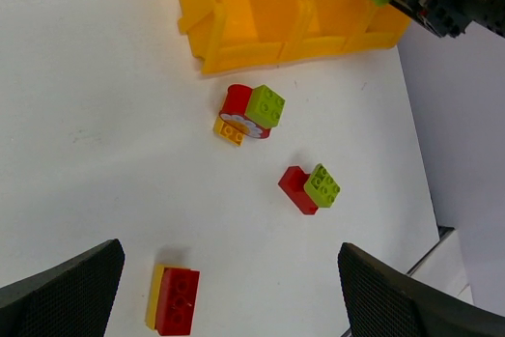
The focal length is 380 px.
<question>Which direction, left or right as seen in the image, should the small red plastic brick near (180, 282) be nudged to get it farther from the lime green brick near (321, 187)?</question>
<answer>Left.</answer>
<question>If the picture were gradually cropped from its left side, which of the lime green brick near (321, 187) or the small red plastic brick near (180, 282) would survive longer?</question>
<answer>The lime green brick.</answer>
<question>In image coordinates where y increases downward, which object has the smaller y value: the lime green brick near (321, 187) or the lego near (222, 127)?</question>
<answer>The lego.</answer>
